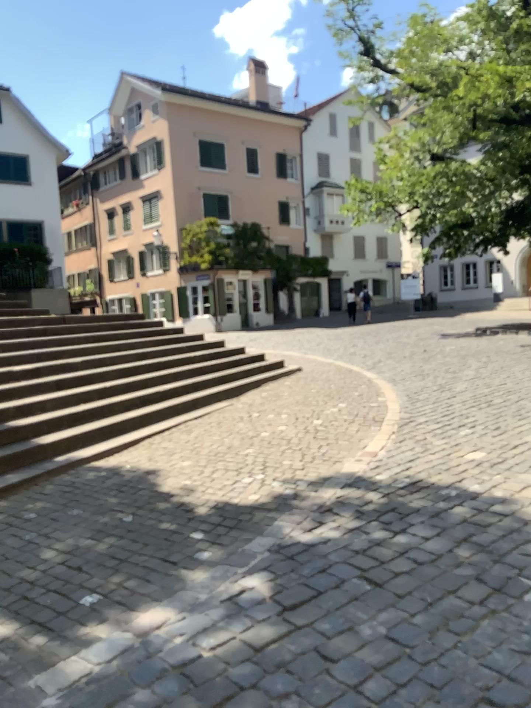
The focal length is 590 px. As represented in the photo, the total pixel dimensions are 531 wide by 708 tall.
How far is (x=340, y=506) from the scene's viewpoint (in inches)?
161

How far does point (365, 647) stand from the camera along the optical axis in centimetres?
245

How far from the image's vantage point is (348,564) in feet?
10.6

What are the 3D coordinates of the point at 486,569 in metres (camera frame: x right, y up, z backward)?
(1.14, -1.13, -3.04)

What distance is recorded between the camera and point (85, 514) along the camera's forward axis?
412cm

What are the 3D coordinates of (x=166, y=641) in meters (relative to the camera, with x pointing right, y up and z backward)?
(-0.45, -1.29, -2.61)

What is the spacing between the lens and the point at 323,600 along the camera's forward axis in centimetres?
285

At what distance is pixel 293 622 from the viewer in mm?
2670

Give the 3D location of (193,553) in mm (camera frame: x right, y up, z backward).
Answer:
(-436, -1203, -3500)

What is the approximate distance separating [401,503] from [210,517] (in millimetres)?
1325

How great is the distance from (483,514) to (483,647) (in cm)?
149

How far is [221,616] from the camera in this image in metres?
2.77

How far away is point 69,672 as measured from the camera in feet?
7.93

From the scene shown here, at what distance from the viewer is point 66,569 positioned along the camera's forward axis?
3.34 meters
